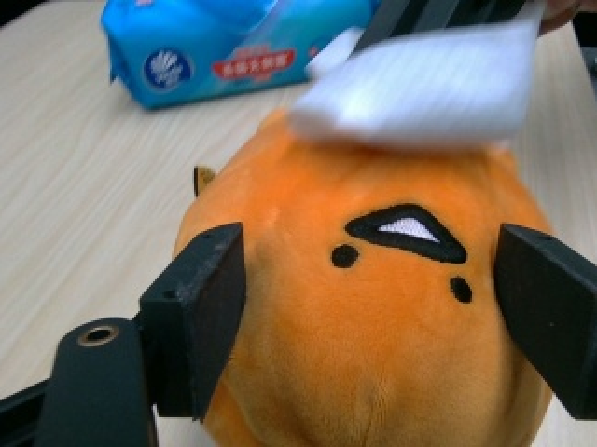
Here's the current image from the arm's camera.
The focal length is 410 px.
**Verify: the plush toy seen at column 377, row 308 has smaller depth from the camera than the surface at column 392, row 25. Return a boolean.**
True

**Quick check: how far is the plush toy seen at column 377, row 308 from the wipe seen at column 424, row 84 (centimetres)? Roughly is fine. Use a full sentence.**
Going straight from the plush toy seen at column 377, row 308 to the wipe seen at column 424, row 84 covers 5 centimetres.

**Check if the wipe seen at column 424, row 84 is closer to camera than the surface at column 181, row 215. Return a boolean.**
True

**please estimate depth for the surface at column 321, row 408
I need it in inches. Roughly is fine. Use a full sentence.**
The depth of the surface at column 321, row 408 is 3 inches.

